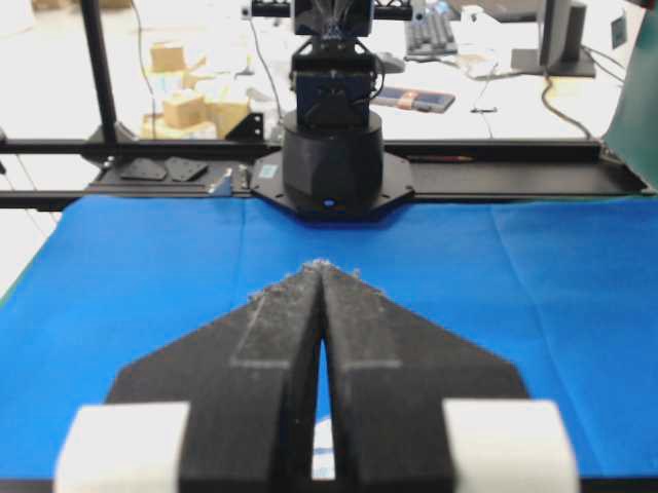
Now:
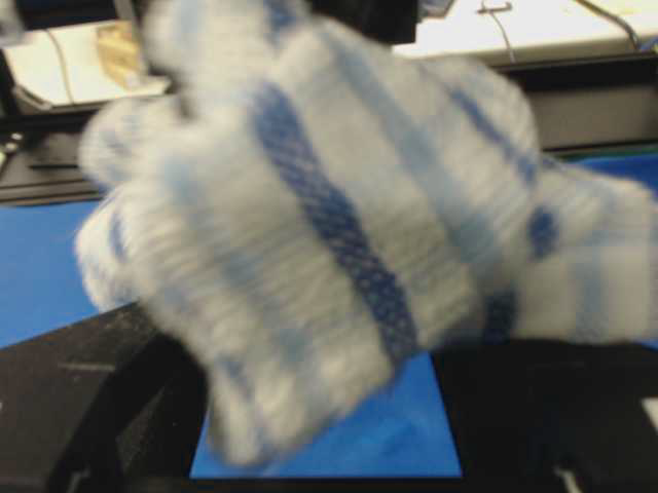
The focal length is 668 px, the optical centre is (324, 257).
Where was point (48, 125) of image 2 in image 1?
[137, 152]
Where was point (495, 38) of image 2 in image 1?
[482, 129]
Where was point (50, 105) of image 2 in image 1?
[138, 138]
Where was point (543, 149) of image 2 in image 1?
[504, 194]
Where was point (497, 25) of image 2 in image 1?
[483, 120]
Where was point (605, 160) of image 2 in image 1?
[549, 203]
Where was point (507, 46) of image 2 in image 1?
[490, 135]
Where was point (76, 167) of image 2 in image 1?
[159, 180]
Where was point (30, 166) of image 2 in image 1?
[122, 177]
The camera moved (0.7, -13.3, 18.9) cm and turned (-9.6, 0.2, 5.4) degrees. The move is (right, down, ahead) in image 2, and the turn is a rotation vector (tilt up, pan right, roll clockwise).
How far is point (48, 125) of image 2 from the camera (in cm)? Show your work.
In image 1: (137, 152)
Lens distortion: small
Without the rotation = (137, 152) rotated by (9.6, -0.2, -5.4) degrees = (112, 52)
Disparity in y = 52 − 125 = -73 px
Pixels from centre = 52 − 257 = -205 px
Depth = (focal length × move down − pixels from centre × move ahead) ÷ disparity = (668 × (-13.3) − (-205) × 18.9) ÷ (-73) = (-8884.4 − (-3874.5)) ÷ (-73) = -5009.9 ÷ (-73) = 68.6 cm
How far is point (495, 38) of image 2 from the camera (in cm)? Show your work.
In image 1: (482, 129)
Lens distortion: small
Without the rotation = (482, 129) rotated by (9.6, -0.2, -5.4) degrees = (469, -7)
Disparity in y = -7 − 38 = -45 px
Pixels from centre = -7 − 257 = -264 px
Depth = (focal length × move down − pixels from centre × move ahead) ÷ disparity = (668 × (-13.3) − (-264) × 18.9) ÷ (-45) = (-8884.4 − (-4989.6)) ÷ (-45) = -3894.8 ÷ (-45) = 86.6 cm
